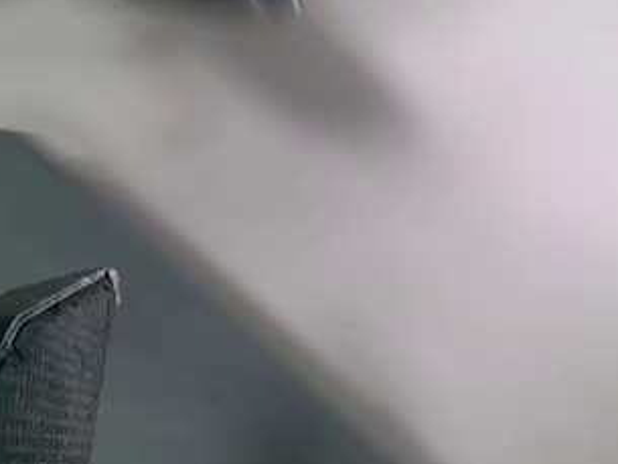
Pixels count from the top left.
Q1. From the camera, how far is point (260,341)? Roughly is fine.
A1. 21 cm

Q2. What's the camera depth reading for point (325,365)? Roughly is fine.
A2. 21 cm

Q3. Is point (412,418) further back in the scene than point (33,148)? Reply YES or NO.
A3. NO

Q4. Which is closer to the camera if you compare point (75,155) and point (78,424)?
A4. point (78,424)

